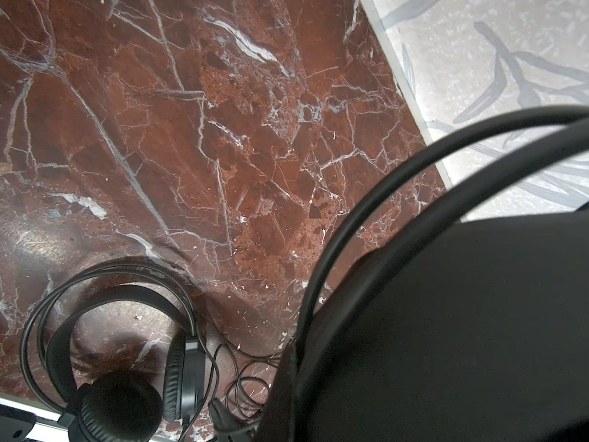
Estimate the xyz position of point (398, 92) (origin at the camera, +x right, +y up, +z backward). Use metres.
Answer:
(0.196, 0.225, -0.455)

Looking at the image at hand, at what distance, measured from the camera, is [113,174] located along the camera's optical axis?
317 mm

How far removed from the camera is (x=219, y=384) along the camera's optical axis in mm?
449

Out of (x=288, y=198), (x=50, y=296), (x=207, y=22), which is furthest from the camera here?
(x=288, y=198)

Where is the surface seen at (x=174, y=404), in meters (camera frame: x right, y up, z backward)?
(-0.147, -0.212, -0.313)

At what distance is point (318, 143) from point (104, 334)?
413mm

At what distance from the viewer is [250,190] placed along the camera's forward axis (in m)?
0.389

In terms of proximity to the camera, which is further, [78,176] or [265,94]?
[265,94]

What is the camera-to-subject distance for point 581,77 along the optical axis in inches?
11.66

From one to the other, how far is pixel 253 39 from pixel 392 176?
352 mm

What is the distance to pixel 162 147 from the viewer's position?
331 mm

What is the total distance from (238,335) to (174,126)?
0.328m

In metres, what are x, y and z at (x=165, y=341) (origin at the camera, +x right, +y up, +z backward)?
(-0.199, -0.175, -0.392)

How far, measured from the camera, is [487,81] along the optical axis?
37.8cm

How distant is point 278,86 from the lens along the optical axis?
14.54 inches

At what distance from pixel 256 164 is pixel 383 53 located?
0.290 metres

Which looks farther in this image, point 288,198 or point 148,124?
point 288,198

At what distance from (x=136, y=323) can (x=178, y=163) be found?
0.225 m

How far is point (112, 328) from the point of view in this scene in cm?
35.8

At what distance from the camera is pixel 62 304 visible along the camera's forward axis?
0.329 meters

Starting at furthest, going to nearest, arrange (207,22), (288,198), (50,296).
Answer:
(288,198) > (207,22) > (50,296)

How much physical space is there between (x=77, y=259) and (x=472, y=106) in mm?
642
